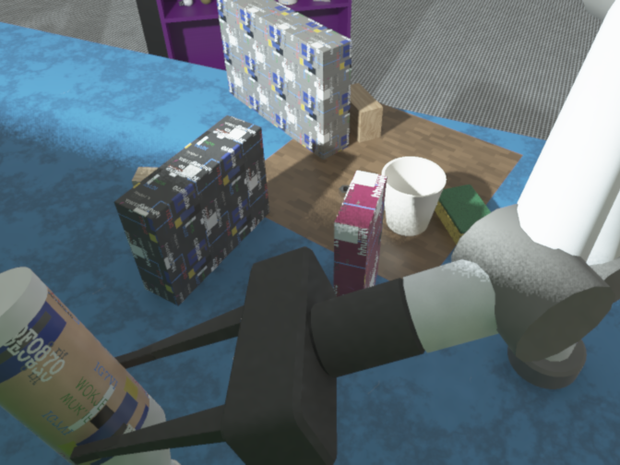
Prompt: Along the viewing direction, how far away is the cup at (411, 182) in meters?
Response: The camera is 0.827m from the cup at (411, 182).

Prompt: Can you tell how far the point at (600, 196) is from the camera in meters?
Response: Depth: 0.303m.

Prompt: What's the distance to the block at (364, 114) from the camera position in meters?
Response: 0.946m from the camera.

Prompt: how far away is the cup at (411, 182) from the block at (364, 114)
In meters, please.
Response: ~0.184m

Prompt: Which is closer to where the photo was taken from, the point at (390, 386) or the point at (293, 12)?
Response: The point at (390, 386) is the nearer one.

Prompt: Which is closest to the camera between the point at (103, 372) and the box at (289, 71)?
Response: The point at (103, 372), it seems.

